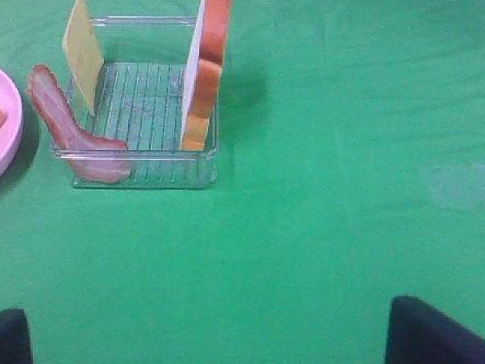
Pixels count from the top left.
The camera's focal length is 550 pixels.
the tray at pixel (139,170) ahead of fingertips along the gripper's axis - 33cm
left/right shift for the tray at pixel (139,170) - left: 5cm
